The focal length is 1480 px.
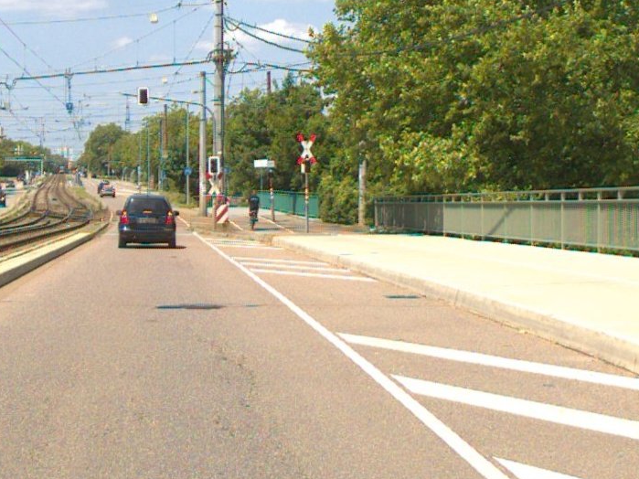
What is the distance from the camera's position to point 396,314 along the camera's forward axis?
18.0m

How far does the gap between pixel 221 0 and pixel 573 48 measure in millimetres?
27776

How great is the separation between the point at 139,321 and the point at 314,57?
3603 cm

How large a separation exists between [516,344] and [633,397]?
12.1 feet

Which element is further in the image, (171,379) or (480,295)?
(480,295)

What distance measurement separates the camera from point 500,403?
419 inches

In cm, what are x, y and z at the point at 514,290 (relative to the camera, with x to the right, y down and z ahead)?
(241, 59, 1866)

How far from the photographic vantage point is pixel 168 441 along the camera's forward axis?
8769mm

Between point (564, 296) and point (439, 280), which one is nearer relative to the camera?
point (564, 296)

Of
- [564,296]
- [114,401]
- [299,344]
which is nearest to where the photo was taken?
[114,401]

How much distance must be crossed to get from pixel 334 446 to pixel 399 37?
4319cm

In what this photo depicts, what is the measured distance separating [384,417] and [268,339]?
498cm

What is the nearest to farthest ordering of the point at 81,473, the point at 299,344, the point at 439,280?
the point at 81,473
the point at 299,344
the point at 439,280

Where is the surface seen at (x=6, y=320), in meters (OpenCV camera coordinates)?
(-3.51, 0.87, 16.42)

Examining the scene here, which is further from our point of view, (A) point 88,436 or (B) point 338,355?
(B) point 338,355

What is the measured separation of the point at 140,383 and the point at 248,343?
334cm

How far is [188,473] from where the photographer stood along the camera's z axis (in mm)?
7898

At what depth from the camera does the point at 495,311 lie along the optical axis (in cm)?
1820

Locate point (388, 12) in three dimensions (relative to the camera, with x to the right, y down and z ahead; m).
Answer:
(2.31, -7.23, 49.32)

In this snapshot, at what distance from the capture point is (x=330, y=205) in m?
76.9

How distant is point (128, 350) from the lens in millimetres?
13474

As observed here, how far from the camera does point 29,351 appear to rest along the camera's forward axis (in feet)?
43.8

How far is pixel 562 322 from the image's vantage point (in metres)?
15.3
